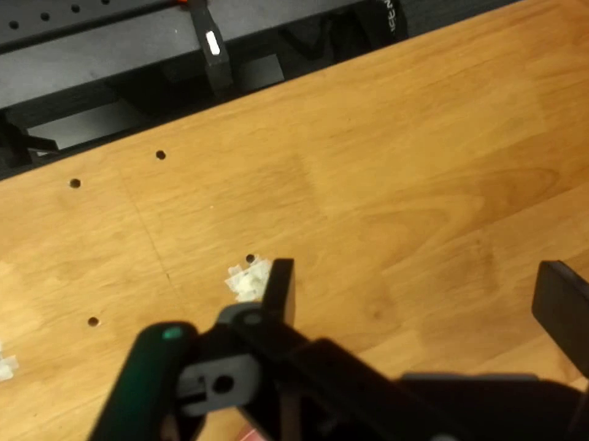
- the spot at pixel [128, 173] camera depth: 43.5 cm
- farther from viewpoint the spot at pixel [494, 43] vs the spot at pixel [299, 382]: the spot at pixel [494, 43]
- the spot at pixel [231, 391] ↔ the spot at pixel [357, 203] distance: 36.5 cm
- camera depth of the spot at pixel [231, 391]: 11.7 cm
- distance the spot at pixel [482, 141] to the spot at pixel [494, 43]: 10.5 cm
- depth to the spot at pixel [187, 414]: 10.8 cm
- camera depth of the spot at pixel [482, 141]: 47.7 cm
